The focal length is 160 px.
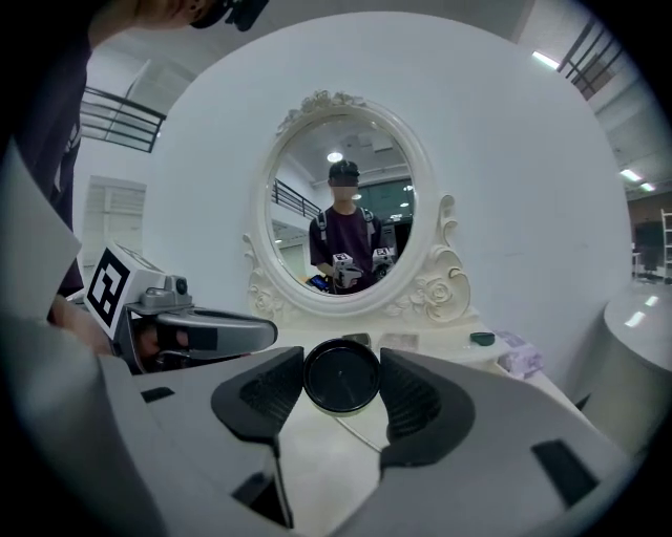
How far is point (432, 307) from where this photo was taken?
350 millimetres

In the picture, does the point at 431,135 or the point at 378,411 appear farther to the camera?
the point at 431,135

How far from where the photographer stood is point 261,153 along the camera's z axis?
0.451 meters

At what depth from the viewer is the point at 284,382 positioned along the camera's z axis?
6.9 cm

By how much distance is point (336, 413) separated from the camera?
0.077 m

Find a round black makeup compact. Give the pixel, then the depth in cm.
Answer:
(341,378), 8.6 cm

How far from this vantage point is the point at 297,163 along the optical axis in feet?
1.508

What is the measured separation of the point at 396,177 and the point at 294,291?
1.401 feet

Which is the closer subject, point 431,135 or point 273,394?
point 273,394

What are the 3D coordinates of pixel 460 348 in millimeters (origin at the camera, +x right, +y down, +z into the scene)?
(243, 152, 253)

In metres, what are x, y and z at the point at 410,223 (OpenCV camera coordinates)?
(0.186, -0.127, 0.381)

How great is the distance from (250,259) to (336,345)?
507 mm

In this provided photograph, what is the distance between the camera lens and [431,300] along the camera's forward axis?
343 millimetres

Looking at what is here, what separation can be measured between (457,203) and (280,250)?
52.0 cm

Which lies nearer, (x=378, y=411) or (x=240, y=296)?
(x=378, y=411)

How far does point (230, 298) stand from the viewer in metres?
0.565

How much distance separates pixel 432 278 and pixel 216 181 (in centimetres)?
89.6

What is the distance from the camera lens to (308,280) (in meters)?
0.479
